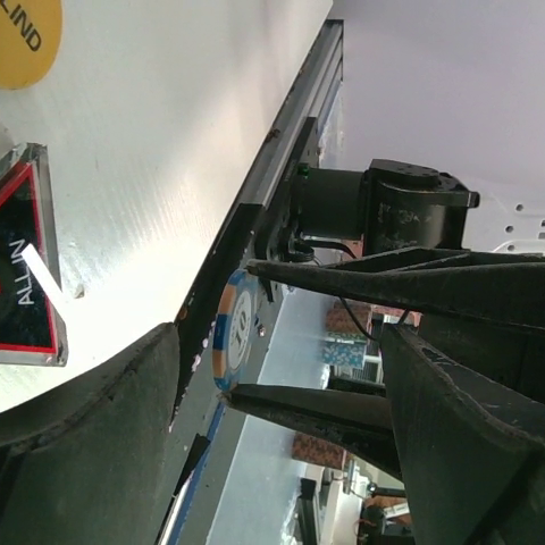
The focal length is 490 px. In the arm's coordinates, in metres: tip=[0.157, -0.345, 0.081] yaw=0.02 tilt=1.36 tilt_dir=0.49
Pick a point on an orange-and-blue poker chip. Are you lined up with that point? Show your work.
Orange-and-blue poker chip: pixel (235, 346)
Going straight down, the gripper lands at: (280, 332)
Offset right in the image ~ 0.000 m
Offset up in the image ~ -0.006 m
Image right, in the arm's axes = (cos(yaw), sin(yaw)) = (cos(0.02), sin(0.02)) = (1.000, 0.020)
Image up, in the arm's axes = (-sin(yaw), cos(yaw)) = (-0.020, 1.000)
Move = offset right * image right + offset up * image up = 0.000 * (1.000, 0.020) + (-0.006) * (-0.020, 1.000) = (0.000, -0.006) m
Goal = tip + move = (0.157, -0.345) + (0.000, -0.006) = (0.157, -0.351) m
Distance to move = sqrt(0.000**2 + (-0.006)**2) = 0.006 m
Lined up (within 0.02 m)? 0.006 < 0.02, so yes
